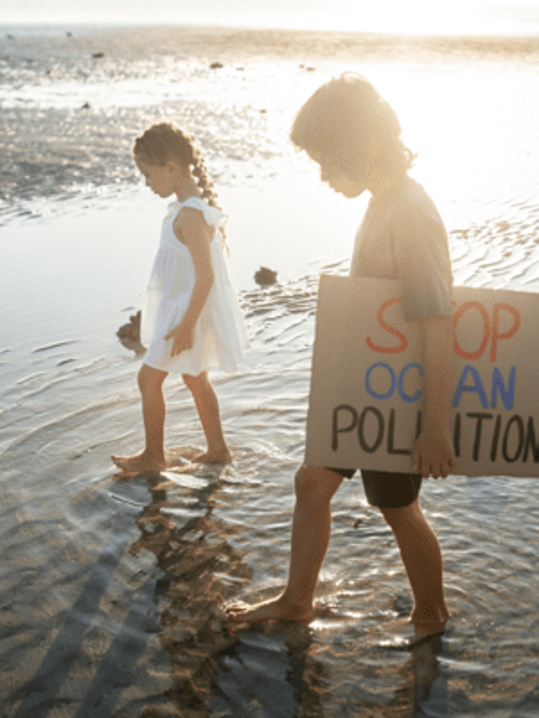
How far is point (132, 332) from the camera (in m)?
6.539
